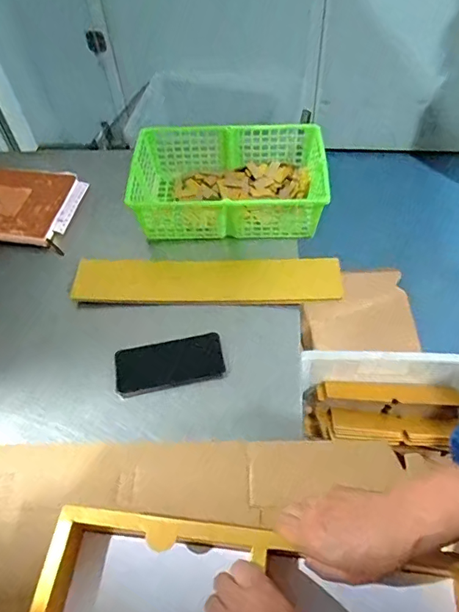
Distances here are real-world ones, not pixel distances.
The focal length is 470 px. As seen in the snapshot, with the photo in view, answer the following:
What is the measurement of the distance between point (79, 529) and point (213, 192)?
614 mm

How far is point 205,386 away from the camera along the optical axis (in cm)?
66.4

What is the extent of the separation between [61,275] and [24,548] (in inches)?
17.45

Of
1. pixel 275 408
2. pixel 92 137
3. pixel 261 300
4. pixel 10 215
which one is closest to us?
pixel 275 408

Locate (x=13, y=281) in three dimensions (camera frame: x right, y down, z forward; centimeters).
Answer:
(-37.0, -4.1, 80.5)

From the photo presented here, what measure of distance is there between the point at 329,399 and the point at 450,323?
632 millimetres

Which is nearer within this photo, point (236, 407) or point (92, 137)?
point (236, 407)

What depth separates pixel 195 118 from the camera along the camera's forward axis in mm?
2120

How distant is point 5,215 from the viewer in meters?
0.854

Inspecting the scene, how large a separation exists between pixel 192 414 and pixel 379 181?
57.62 inches

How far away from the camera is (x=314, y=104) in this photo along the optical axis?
192.7 cm

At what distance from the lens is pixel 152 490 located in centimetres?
54.1

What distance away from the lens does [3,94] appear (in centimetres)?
177.9

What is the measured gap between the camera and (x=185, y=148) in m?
0.884

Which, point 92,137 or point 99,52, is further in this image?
point 92,137

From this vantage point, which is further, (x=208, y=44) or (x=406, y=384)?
(x=208, y=44)

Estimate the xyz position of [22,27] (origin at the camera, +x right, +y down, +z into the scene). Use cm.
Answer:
(-70.4, -95.0, 160.2)

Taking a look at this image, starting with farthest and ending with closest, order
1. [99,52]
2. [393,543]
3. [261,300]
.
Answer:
[99,52] > [261,300] > [393,543]

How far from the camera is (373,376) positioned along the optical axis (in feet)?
4.167

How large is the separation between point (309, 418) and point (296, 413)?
64.9 centimetres

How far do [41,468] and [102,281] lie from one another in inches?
12.30

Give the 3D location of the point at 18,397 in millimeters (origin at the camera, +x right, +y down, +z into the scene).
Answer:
(-312, 135, 695)

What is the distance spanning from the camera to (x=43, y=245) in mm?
841
